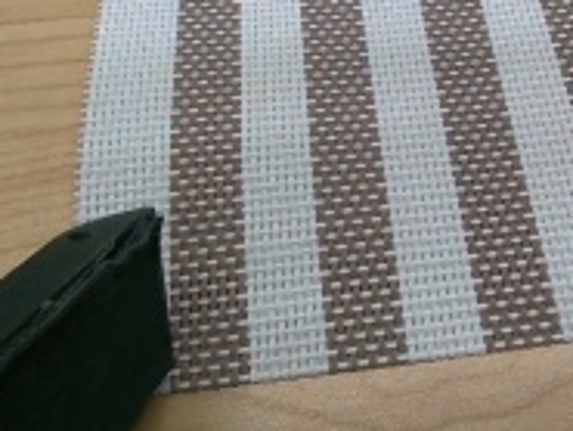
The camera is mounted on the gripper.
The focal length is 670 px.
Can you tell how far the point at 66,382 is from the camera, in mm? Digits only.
71
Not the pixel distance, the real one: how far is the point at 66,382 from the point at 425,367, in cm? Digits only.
5
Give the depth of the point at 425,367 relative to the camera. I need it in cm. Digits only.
9
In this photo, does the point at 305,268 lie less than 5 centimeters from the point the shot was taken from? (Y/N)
N
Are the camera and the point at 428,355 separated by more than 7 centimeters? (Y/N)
Y
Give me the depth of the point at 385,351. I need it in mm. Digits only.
97
